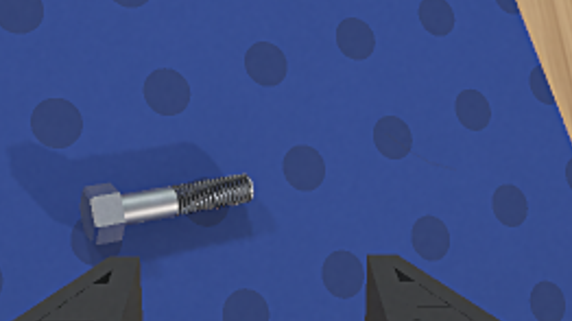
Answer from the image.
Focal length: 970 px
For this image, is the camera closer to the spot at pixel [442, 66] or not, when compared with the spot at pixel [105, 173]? no
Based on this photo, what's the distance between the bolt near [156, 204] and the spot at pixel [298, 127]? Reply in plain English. I'd say 5.2 centimetres.
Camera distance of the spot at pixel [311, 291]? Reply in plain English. Somewhere near 26.2 centimetres.
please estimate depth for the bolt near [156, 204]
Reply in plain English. It's 23.8 centimetres away.
